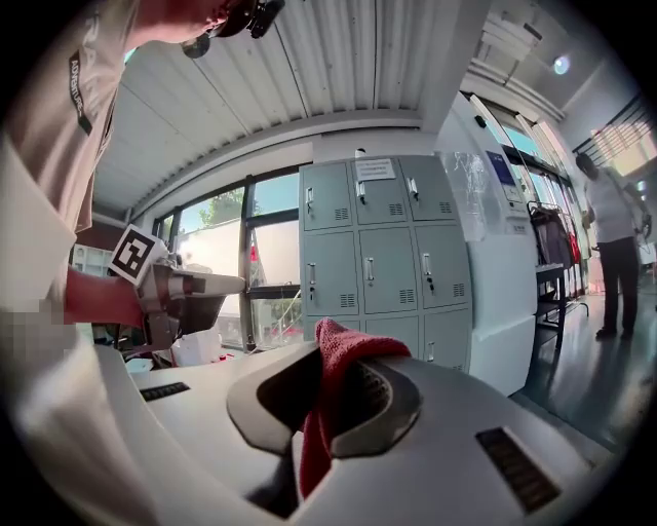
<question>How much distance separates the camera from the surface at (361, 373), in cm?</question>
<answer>7.5cm.</answer>
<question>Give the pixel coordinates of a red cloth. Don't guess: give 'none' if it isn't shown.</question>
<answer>(332, 382)</answer>
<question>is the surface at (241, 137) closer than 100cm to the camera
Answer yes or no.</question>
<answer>No.</answer>
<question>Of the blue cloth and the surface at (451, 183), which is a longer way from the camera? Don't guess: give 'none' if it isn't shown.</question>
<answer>none</answer>
